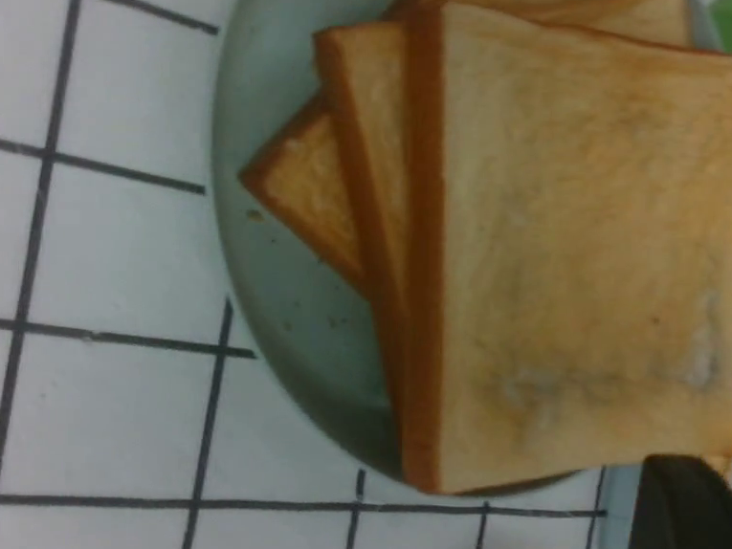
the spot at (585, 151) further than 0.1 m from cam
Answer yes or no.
Yes.
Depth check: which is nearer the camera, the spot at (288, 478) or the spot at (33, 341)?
spot at (33, 341)
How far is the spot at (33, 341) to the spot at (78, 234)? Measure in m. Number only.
0.028
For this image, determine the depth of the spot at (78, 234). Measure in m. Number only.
0.212
